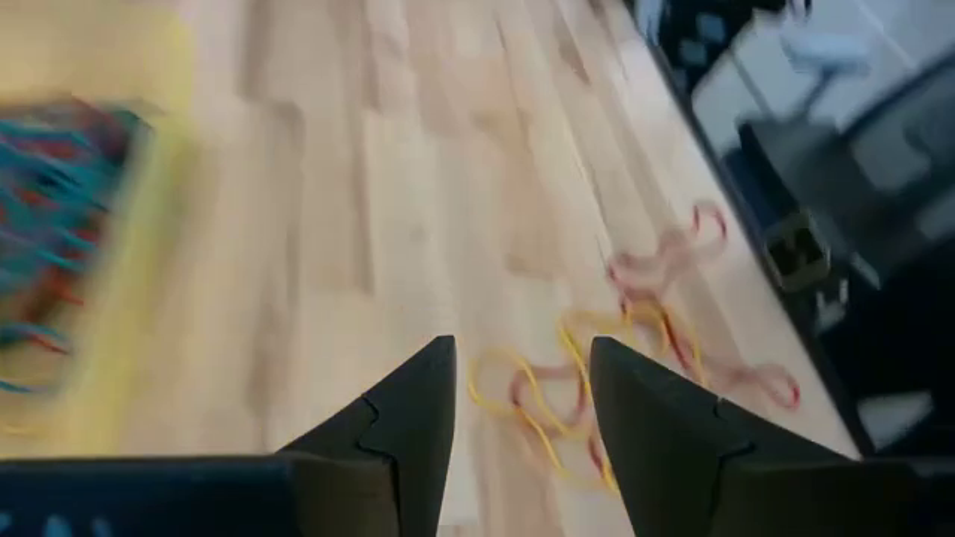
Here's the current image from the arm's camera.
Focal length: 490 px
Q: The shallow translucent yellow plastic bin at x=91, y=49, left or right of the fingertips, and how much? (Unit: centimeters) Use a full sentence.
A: The horizontal offset in the image from the tool tip to the shallow translucent yellow plastic bin at x=91, y=49 is 26.9 cm left.
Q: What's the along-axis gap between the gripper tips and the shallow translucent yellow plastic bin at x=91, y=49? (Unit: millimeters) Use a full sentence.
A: Only counting the approach direction, the shallow translucent yellow plastic bin at x=91, y=49 is forward of the fingertip plane by 250 mm.
